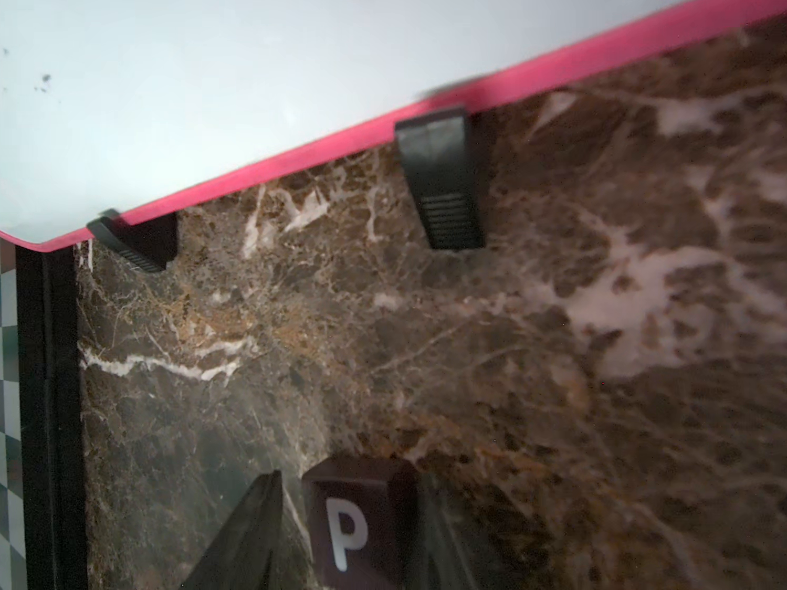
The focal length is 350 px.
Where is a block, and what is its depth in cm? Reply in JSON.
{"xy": [358, 490], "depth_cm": 9.2}
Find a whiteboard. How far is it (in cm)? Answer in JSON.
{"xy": [64, 90], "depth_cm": 9.6}
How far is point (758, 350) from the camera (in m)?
0.063
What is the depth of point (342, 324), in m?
0.114
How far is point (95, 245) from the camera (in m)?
0.215
